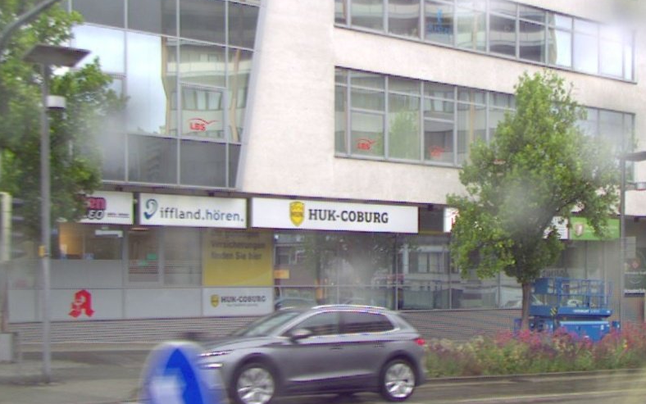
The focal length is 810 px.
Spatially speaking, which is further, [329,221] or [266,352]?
[329,221]

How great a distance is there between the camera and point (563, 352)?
20.3m

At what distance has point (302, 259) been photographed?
2917 cm

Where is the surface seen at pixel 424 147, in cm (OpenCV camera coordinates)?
(431, -220, 3481)

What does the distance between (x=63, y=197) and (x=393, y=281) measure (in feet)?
48.9

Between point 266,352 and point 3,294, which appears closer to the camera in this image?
point 266,352

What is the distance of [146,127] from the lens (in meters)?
24.5

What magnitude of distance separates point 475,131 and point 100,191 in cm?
1509

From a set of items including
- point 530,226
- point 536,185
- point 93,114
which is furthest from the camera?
point 530,226

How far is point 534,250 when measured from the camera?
28155 mm

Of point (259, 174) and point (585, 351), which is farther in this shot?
point (259, 174)

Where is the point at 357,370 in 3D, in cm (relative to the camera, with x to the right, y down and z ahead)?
(57, 267, 1309)

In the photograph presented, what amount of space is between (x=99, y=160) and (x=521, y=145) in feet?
43.5

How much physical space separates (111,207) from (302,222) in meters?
6.53

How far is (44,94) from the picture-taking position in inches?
599

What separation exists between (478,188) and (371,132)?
4.76 m

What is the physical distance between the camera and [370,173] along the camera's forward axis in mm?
28628

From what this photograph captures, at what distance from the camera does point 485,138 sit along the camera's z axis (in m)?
28.5

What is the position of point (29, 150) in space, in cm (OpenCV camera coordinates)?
(-647, -107, 1800)

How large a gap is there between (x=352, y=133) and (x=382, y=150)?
1.27 meters

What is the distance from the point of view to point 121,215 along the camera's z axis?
2386 centimetres

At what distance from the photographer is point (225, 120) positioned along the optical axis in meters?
25.6

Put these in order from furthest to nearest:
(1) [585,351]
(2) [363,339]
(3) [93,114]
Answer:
(1) [585,351]
(3) [93,114]
(2) [363,339]
